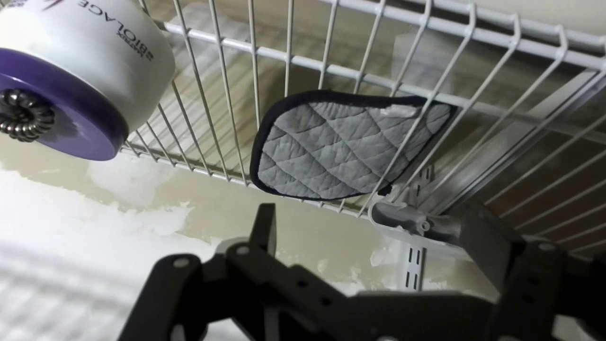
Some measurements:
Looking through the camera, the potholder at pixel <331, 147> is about 0.277 meters away.
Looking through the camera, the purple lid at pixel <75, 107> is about 0.196 meters away.
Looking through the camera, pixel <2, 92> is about 0.184 meters away.
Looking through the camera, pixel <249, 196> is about 0.470 meters away.
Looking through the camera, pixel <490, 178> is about 0.301 meters away.
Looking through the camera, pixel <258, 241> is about 0.124 meters away.
